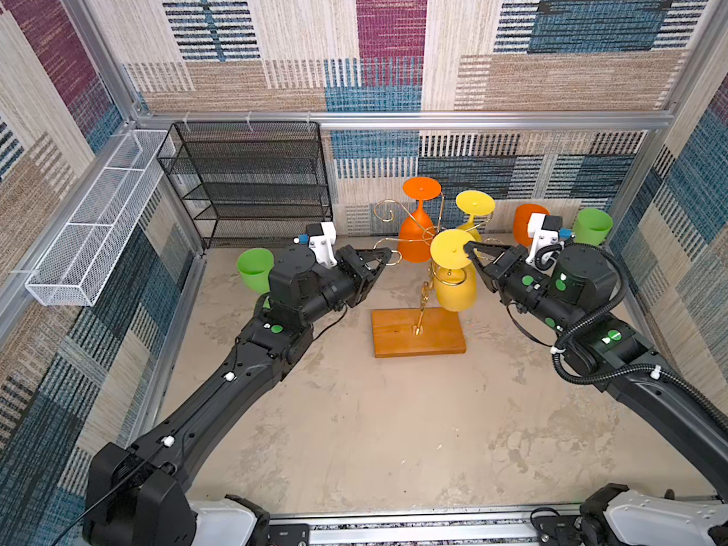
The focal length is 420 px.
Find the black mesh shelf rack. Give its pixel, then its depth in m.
(237, 178), 1.115 m
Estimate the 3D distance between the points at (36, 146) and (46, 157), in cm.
2.5
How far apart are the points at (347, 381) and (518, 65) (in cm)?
78.0
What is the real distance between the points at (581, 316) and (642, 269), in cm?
75.2
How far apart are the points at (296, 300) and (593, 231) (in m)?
0.79
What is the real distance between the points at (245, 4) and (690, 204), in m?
1.01
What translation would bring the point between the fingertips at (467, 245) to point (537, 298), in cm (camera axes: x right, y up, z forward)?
8.2, -8.4, -9.5
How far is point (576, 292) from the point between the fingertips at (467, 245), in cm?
21.2
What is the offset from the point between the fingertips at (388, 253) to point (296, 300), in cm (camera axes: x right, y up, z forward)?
-12.5, -7.4, -15.9
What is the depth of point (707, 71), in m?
0.89
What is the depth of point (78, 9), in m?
0.77
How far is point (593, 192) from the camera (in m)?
1.18
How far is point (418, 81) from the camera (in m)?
0.92
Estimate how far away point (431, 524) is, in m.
0.79
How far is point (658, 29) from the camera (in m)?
0.86
